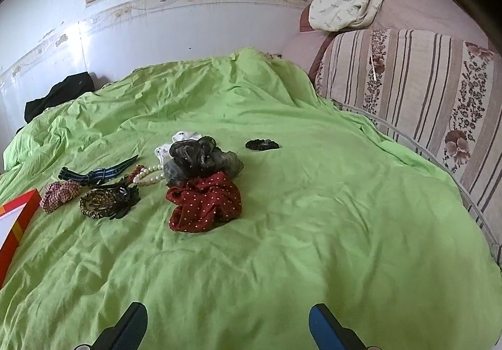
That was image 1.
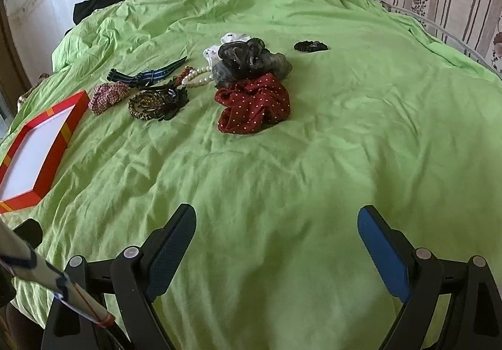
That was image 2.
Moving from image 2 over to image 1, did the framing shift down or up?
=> up
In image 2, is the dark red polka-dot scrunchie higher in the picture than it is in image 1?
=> yes
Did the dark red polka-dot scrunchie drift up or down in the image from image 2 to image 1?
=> down
